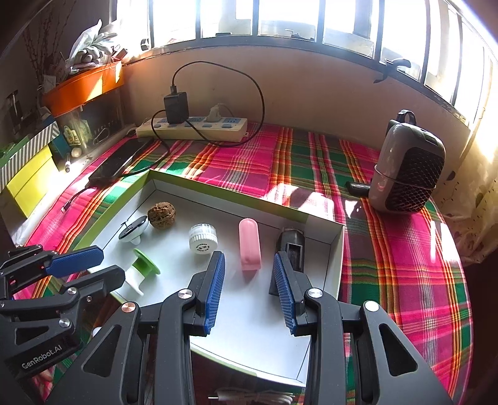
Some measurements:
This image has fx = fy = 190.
- Next: overall length of the pink clip.
A. 8.3 cm
B. 4.9 cm
- B. 4.9 cm
- Would a 0.7 cm slot accommodate the pink clip widthwise?
A. Yes
B. No
- B. No
- The grey speaker is how far from the camera?
A. 17.0 cm
B. 6.1 cm
C. 10.2 cm
- A. 17.0 cm
- What is the distance between the camera and the black-and-white round gadget?
A. 16.4 cm
B. 8.2 cm
- A. 16.4 cm
- I'd like to know which is nearer the camera: the brown walnut or the green-and-white spool.
A. the brown walnut
B. the green-and-white spool
- B. the green-and-white spool
- Along the viewing direction, how far away is the white cap?
A. 31.7 cm
B. 16.5 cm
C. 60.8 cm
- B. 16.5 cm
